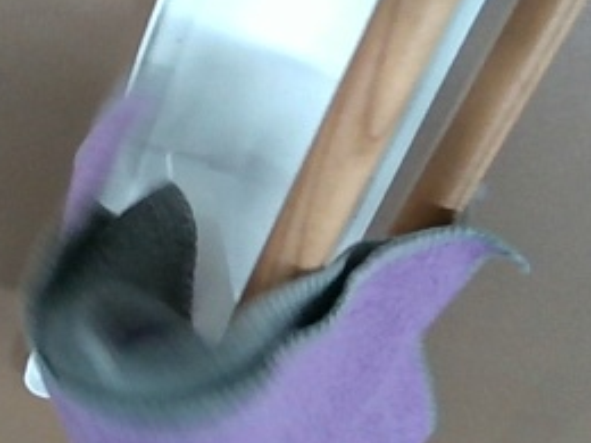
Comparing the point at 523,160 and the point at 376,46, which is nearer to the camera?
the point at 376,46

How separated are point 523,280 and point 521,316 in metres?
0.019

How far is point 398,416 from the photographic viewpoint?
24.7 cm

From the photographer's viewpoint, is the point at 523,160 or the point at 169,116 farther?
the point at 523,160

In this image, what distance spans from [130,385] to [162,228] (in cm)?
8.0

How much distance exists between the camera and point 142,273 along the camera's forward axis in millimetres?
233

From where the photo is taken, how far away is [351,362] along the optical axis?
0.219 metres

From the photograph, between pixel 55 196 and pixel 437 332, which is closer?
pixel 55 196

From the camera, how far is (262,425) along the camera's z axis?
0.211 metres

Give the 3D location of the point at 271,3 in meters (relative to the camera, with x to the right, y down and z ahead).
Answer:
(-0.009, -0.076, 0.305)

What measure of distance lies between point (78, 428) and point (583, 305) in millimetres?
264

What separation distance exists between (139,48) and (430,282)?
14.3 cm

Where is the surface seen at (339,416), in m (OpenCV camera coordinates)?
(0.011, 0.050, 0.228)

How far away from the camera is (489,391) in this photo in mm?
416

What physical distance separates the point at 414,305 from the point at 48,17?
0.165 m

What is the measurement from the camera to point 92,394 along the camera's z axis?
0.191m

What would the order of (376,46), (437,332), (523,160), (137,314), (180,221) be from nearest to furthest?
(376,46)
(137,314)
(180,221)
(523,160)
(437,332)

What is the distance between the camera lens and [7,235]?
338 mm

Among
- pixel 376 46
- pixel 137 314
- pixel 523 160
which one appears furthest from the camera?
pixel 523 160

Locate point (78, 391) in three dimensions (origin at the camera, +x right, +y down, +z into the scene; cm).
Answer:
(-4.8, 3.7, 19.2)

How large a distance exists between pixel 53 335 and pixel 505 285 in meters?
0.239

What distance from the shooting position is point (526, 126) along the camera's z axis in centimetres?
35.0

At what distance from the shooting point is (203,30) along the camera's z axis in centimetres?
30.5
